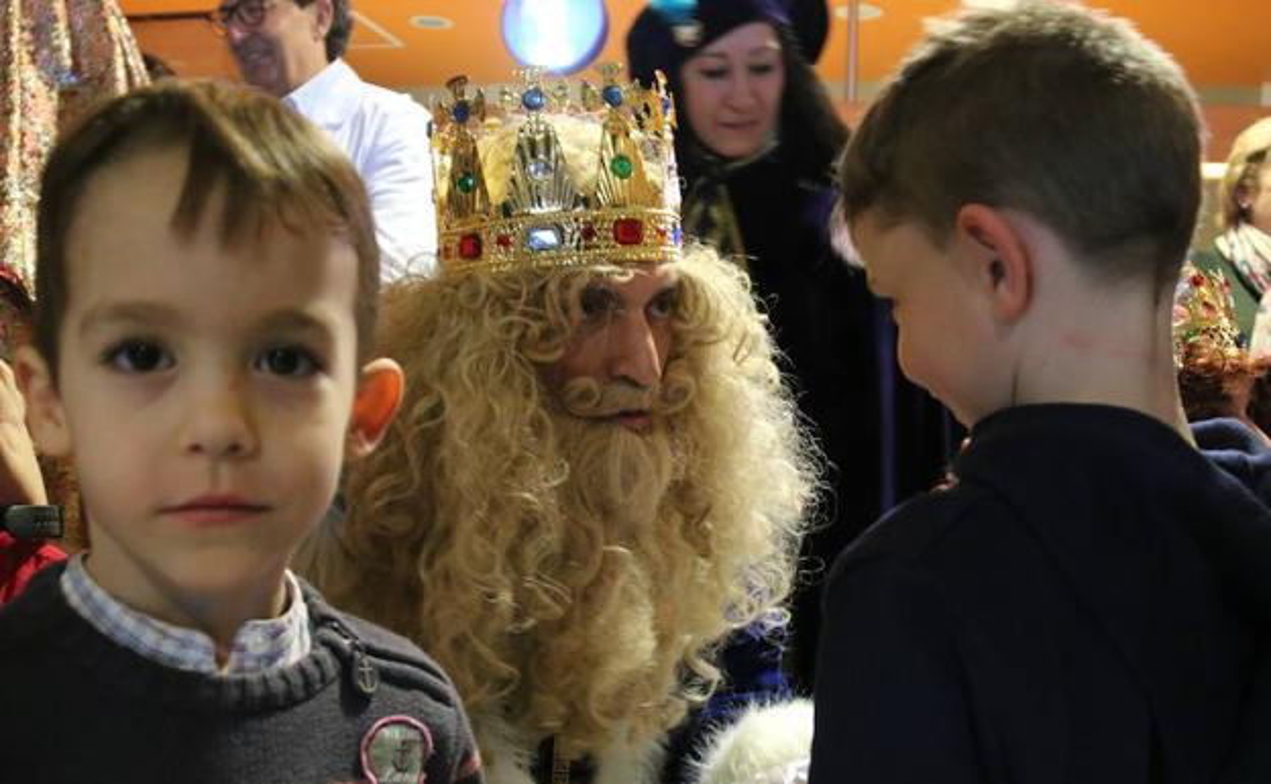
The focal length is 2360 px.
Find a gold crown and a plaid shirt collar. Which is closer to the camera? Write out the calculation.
Gold crown: at (557, 174), depth ≈ 173.8 cm
Plaid shirt collar: at (192, 642), depth ≈ 117.4 cm
Depths: 117.4 < 173.8
Closer to the camera: plaid shirt collar
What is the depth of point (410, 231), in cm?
233.8
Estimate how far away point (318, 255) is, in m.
1.18
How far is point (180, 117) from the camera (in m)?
1.17
